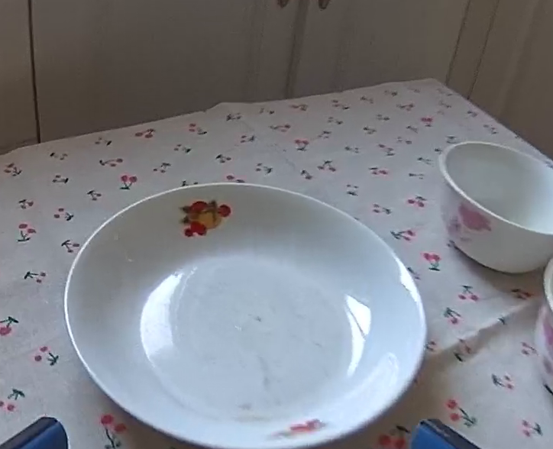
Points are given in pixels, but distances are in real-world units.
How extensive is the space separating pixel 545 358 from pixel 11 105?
23.65 inches

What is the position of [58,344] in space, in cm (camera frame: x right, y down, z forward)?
(-11.1, 6.0, 27.1)

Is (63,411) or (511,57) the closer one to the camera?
(63,411)

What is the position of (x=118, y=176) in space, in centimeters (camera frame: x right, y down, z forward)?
(-11.1, -3.5, 39.3)

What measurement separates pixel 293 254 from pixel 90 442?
16.4cm

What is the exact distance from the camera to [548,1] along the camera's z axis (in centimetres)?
81.5

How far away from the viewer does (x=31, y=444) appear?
115mm

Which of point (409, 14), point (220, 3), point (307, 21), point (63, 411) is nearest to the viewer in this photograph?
point (63, 411)

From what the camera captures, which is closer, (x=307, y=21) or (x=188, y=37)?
(x=188, y=37)

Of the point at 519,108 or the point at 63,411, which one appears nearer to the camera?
the point at 63,411

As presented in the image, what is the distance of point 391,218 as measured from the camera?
0.40m

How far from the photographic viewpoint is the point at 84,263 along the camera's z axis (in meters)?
0.28

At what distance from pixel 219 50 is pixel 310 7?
0.494 feet

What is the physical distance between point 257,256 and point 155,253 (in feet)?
0.20

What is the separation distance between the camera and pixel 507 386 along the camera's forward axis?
288mm

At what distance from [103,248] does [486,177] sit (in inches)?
10.90

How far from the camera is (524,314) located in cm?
33.5

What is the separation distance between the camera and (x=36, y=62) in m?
0.60

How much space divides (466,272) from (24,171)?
31.4cm

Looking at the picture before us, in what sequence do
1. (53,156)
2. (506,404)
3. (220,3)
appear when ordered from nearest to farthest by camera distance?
(506,404) < (53,156) < (220,3)

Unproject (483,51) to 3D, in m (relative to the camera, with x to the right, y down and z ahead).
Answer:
(0.378, -0.322, 0.962)

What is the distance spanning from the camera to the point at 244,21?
731 millimetres

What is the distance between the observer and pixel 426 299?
0.34m
